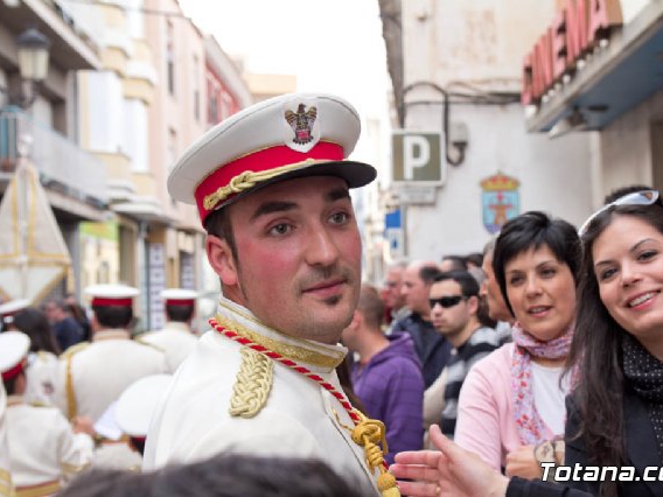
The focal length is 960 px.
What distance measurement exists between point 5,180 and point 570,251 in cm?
1469

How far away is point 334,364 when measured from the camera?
223 cm

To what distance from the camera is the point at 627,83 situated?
29.0 feet

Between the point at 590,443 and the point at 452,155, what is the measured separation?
11404 millimetres

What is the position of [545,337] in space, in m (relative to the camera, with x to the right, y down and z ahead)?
(0.78, 0.32, 3.46)

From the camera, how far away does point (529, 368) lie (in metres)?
3.43

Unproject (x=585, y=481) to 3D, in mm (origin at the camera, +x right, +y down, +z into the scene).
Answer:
(703, 645, 2644)

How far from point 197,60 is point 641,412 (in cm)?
3792

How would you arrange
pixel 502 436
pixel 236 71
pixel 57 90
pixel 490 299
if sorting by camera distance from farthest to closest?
pixel 236 71, pixel 57 90, pixel 490 299, pixel 502 436

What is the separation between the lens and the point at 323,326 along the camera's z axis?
6.94 feet

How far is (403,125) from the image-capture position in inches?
621

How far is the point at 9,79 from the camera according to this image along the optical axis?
18.7 meters

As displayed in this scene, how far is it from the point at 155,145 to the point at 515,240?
2829 cm

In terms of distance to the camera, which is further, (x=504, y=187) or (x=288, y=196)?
(x=504, y=187)

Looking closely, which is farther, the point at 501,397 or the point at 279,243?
the point at 501,397

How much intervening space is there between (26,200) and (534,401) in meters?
6.60

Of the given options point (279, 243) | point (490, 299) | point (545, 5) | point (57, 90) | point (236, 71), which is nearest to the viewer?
point (279, 243)

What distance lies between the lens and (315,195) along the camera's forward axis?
2.15 meters

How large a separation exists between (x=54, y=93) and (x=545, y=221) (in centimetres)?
1972

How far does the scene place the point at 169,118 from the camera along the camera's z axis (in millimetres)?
32757

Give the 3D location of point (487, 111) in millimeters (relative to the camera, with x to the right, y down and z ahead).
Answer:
(2263, -1992, 13880)

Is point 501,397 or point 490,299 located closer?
point 501,397

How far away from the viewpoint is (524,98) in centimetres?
1115
